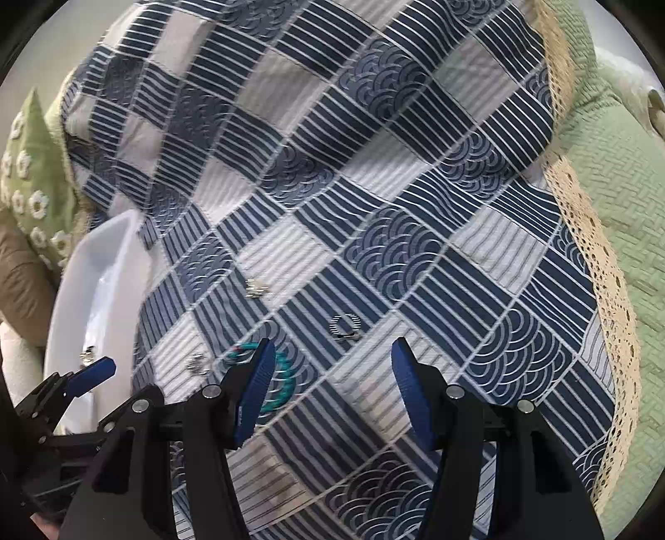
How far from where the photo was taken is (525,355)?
0.148 meters

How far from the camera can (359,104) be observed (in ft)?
0.682

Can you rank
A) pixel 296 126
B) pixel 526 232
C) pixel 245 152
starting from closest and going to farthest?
pixel 526 232
pixel 296 126
pixel 245 152

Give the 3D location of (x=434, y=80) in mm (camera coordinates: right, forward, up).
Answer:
(100, 180, 190)

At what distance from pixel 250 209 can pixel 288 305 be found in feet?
0.445

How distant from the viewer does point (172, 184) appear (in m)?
0.293

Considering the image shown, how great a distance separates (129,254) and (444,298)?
33.6cm

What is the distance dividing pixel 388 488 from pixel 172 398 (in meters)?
0.214

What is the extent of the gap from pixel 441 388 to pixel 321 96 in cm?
26.0

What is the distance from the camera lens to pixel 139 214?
0.322 meters

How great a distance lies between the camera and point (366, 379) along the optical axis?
0.598ft

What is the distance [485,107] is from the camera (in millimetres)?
187

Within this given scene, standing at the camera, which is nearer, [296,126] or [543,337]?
[543,337]

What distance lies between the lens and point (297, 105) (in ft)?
0.719

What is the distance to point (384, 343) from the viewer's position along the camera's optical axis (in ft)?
0.629

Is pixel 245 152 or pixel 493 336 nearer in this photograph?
pixel 493 336

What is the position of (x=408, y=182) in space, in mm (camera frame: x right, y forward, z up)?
(80, 243, 97)
